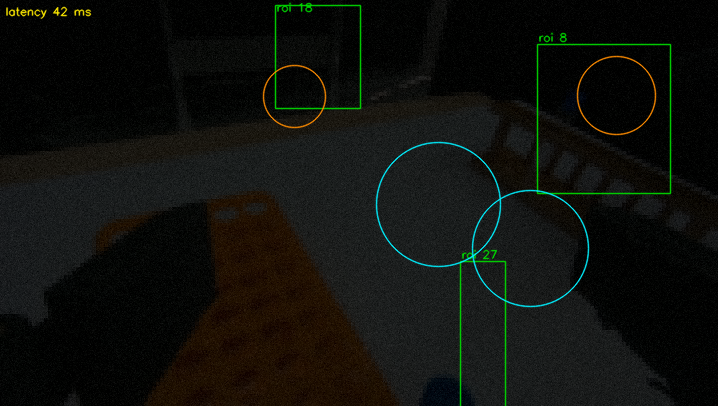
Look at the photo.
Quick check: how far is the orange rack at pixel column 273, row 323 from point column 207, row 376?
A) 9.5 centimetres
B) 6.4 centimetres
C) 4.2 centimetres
C)
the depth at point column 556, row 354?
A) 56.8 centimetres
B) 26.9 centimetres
B)
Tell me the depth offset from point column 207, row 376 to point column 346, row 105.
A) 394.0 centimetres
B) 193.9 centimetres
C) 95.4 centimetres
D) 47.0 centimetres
B)
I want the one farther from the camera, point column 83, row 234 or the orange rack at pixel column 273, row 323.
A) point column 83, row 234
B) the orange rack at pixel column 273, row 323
A)
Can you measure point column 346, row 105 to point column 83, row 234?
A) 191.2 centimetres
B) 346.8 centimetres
A)
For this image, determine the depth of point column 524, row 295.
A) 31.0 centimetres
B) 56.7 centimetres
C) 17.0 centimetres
A)
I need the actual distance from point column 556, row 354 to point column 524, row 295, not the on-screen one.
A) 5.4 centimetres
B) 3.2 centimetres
A)
